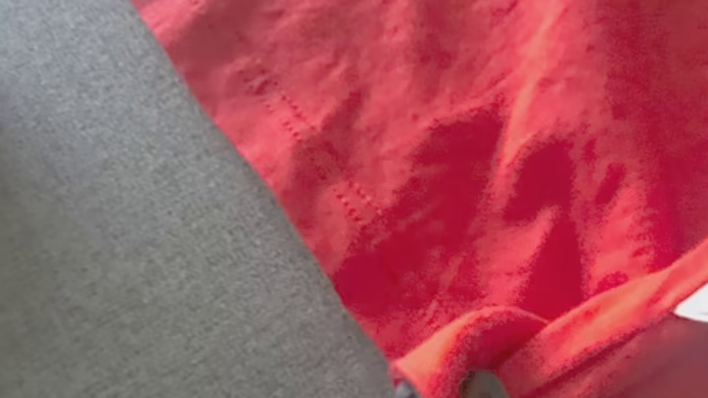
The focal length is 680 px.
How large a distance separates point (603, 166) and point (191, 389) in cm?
9.8

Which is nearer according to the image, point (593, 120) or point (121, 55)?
point (593, 120)

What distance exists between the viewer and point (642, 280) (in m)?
0.11

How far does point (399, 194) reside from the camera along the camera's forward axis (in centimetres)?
14.6

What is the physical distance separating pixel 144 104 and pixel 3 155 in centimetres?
3.4

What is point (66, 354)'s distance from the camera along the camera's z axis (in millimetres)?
144

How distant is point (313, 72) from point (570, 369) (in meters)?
0.10

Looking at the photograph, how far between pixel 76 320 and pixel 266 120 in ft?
0.20

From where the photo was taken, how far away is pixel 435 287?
0.453 ft

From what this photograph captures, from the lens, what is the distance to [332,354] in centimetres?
13.8

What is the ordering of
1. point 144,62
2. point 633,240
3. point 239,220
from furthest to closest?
1. point 144,62
2. point 239,220
3. point 633,240

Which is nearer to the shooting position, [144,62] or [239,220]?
[239,220]

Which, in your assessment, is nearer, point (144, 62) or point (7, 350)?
point (7, 350)

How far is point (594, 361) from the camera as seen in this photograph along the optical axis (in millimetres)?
103

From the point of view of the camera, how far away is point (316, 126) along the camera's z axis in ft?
0.52

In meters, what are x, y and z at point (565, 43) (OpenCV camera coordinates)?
(0.048, -0.036, 0.154)

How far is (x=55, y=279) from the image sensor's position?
15.2 centimetres

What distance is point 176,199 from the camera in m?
0.16

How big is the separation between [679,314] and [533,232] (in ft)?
0.13

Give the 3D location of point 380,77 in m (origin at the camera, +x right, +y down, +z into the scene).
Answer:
(0.006, -0.028, 0.162)

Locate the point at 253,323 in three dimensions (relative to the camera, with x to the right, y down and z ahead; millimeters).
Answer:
(-21, 26, 143)

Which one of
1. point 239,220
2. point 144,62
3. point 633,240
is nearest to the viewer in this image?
point 633,240

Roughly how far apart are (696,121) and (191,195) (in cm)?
11.6
